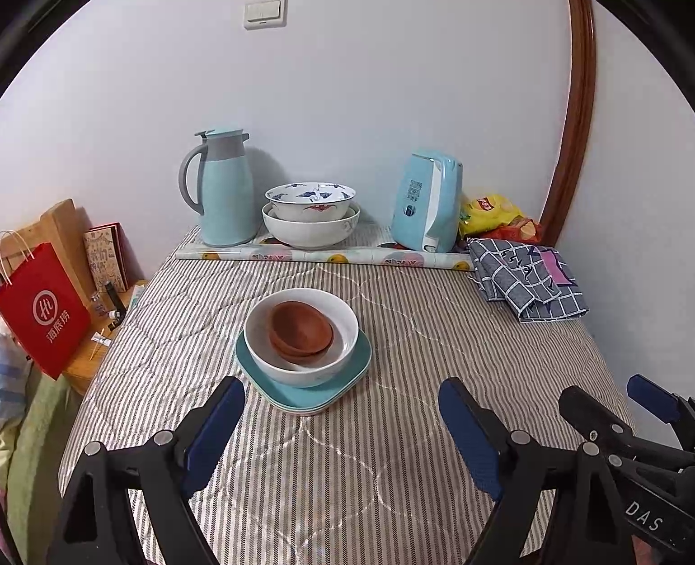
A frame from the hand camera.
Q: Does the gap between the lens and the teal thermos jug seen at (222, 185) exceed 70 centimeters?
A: No.
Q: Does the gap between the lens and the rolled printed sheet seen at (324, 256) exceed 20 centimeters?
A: Yes.
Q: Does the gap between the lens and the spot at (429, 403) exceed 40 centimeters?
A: No.
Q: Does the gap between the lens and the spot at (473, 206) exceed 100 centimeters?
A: No.
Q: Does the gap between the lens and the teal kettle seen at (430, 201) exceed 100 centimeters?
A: No.
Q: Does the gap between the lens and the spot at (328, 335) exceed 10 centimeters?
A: Yes.
